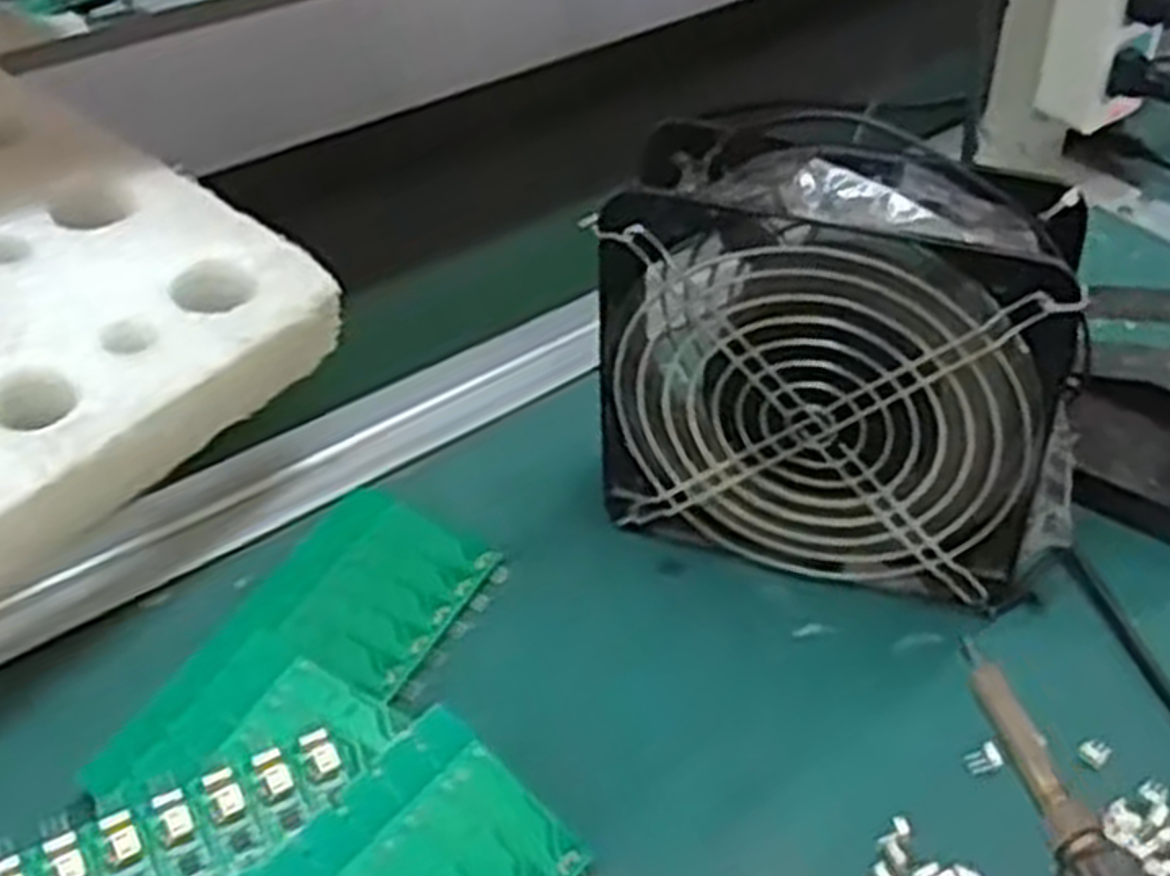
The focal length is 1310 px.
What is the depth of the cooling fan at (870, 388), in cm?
44.4
